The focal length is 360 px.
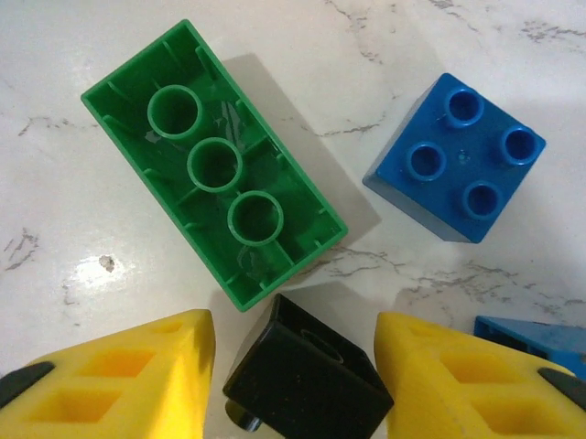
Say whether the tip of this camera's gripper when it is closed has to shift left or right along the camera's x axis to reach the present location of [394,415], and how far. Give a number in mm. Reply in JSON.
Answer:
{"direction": "right", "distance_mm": 22}

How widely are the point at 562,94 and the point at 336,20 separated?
0.237 feet

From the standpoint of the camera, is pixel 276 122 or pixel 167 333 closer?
pixel 167 333

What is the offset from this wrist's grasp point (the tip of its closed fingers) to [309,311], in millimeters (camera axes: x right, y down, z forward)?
(4, -2, 10)

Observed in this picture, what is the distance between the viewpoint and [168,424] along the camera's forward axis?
6.6 centimetres

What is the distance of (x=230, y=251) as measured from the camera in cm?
9.2

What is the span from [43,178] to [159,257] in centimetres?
4.3

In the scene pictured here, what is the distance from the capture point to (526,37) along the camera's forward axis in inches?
4.26

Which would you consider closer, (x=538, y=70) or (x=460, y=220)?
(x=460, y=220)

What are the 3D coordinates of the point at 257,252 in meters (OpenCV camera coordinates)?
(-0.009, 0.009, 0.093)

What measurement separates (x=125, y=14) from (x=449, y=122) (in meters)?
0.10

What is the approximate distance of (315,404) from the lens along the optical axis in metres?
0.07

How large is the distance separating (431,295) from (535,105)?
66 millimetres

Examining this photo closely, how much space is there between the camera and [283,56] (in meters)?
0.11

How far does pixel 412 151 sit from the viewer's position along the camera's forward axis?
0.08 metres

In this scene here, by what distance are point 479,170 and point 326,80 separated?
51 millimetres

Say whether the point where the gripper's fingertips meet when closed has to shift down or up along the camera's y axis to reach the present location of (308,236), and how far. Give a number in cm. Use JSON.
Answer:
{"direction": "up", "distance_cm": 2.5}

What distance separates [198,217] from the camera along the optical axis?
3.67 inches

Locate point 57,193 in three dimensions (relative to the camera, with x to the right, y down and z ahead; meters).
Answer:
(-0.070, -0.007, 0.106)

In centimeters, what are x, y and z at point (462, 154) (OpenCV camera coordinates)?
(4.1, -1.5, 8.5)

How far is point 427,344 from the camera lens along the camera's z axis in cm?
7.3

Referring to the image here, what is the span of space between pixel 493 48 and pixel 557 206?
5.2 centimetres

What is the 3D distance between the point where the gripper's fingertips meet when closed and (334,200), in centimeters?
3.8

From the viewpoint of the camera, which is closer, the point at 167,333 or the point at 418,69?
the point at 167,333

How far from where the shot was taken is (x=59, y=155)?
4.21 inches
